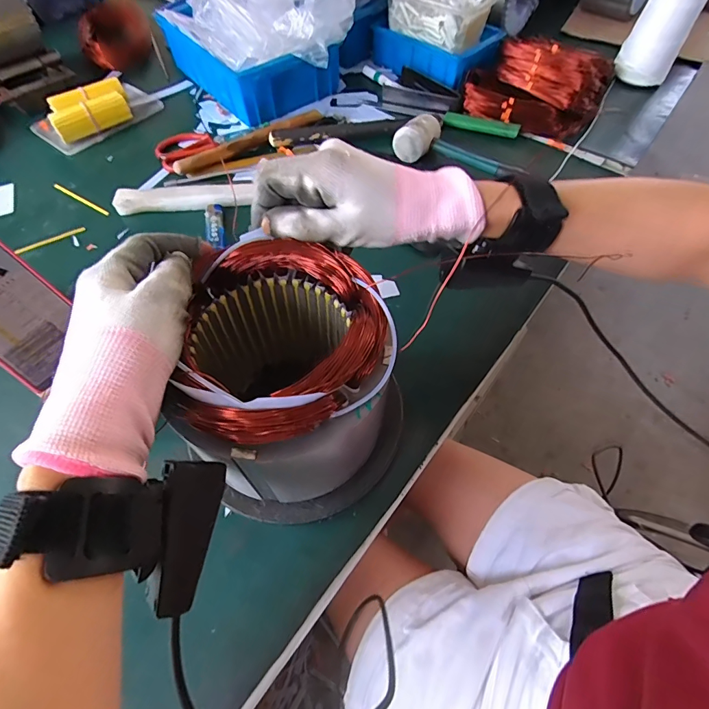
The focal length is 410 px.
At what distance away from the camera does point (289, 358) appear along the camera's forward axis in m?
0.389

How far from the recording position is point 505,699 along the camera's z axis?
0.382 metres

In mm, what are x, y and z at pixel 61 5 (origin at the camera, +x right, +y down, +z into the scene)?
(-625, -743, 874)

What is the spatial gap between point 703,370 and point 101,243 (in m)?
1.496

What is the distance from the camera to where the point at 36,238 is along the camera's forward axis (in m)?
0.537

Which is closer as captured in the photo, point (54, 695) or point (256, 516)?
point (54, 695)

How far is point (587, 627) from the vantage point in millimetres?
546

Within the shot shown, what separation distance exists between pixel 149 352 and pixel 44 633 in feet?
0.363

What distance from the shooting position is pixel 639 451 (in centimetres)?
111.3

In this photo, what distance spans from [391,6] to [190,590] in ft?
2.745

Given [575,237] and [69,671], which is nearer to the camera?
[69,671]

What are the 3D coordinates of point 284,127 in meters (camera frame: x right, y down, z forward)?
(-0.106, -0.345, 0.622)

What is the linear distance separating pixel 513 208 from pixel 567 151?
0.453m

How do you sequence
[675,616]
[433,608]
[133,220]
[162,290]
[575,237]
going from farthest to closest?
[133,220] > [433,608] > [575,237] > [675,616] > [162,290]

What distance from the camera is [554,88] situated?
612 mm

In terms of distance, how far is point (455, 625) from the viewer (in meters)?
0.434

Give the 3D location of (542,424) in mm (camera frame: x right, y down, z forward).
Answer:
(521, 193, 1135)

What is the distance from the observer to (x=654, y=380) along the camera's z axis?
1.231 metres

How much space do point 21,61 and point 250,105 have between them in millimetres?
408

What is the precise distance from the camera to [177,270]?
9.13 inches

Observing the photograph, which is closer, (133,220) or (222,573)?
(222,573)

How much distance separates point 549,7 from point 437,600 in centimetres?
116.9

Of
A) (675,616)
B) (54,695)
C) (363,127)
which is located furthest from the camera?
(363,127)
